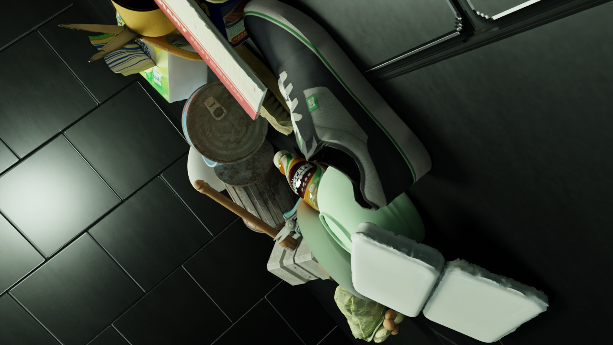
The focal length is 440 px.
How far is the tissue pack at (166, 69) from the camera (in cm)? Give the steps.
Edge pixels: (88, 37), (209, 80)
True size parallel to the image plane ≈ 21.9 cm
Size in pixels = sqrt((209 - 88)^2 + (80 - 37)^2) = 128 px
Distance from the camera = focal length * true size / size in pixels = 440 * 21.9 / 128 = 75.3 cm
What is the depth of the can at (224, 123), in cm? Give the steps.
Edge pixels: (188, 98), (255, 153)
True size parallel to the image plane ≈ 13.8 cm
Size in pixels = sqrt((255 - 188)^2 + (153 - 98)^2) = 87 px
Distance from the camera = focal length * true size / size in pixels = 440 * 13.8 / 87 = 69.8 cm
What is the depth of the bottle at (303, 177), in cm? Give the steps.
Edge pixels: (278, 151), (318, 210)
True size parallel to the image plane ≈ 11.1 cm
Size in pixels = sqrt((318 - 278)^2 + (210 - 151)^2) = 71 px
Distance from the camera = focal length * true size / size in pixels = 440 * 11.1 / 71 = 68.8 cm
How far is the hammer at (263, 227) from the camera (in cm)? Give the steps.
Edge pixels: (201, 179), (296, 285)
True size parallel to the image plane ≈ 27.6 cm
Size in pixels = sqrt((296 - 201)^2 + (285 - 179)^2) = 142 px
Distance from the camera = focal length * true size / size in pixels = 440 * 27.6 / 142 = 85.5 cm
